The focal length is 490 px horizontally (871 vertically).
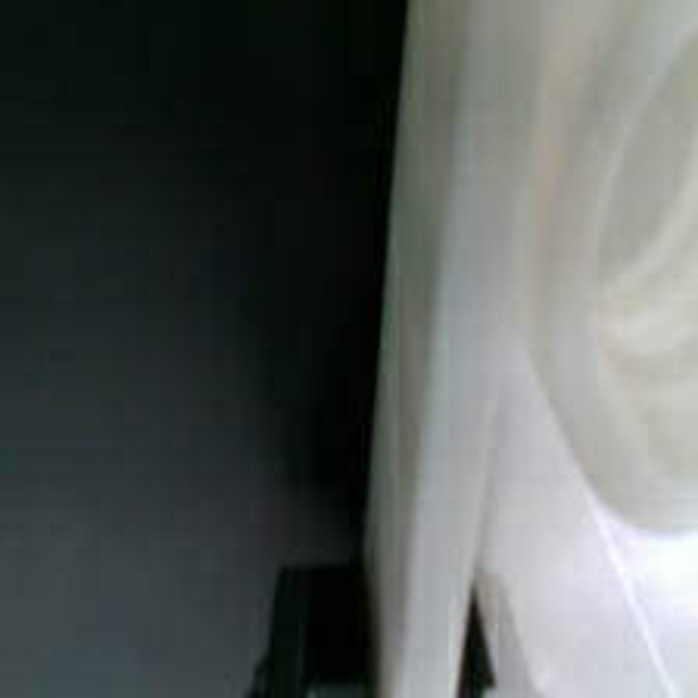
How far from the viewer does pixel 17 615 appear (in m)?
0.102

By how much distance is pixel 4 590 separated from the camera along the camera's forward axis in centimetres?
10.0
